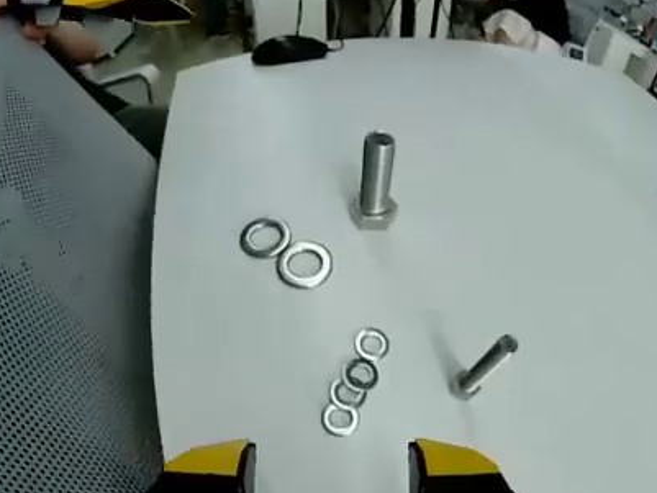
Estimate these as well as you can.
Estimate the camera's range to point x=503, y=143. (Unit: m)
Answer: That's 0.325 m.
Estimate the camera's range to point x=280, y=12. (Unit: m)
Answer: That's 1.720 m.
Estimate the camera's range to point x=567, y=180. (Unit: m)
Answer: That's 0.292 m.
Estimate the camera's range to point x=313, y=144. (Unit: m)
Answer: That's 0.315 m.
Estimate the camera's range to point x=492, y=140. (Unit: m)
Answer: That's 0.328 m.
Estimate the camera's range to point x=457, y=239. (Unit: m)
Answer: That's 0.240 m.
